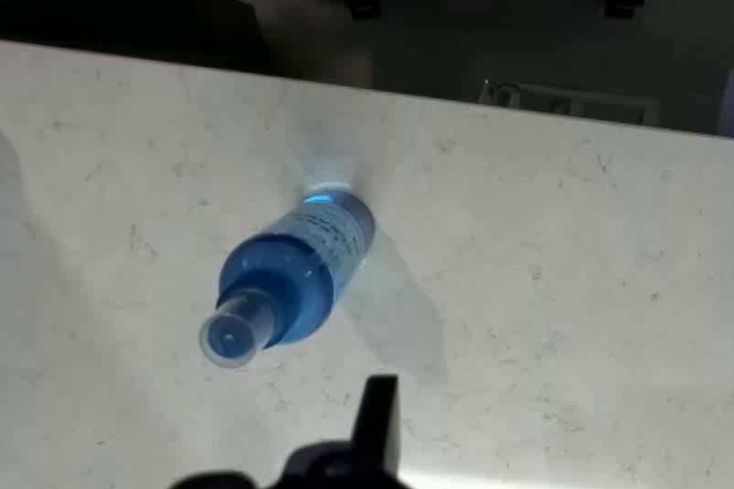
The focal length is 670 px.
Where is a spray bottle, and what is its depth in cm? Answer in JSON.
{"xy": [300, 260], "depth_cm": 26.5}
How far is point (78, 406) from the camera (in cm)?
44.6
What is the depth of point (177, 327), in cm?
42.9
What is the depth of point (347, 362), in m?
0.439
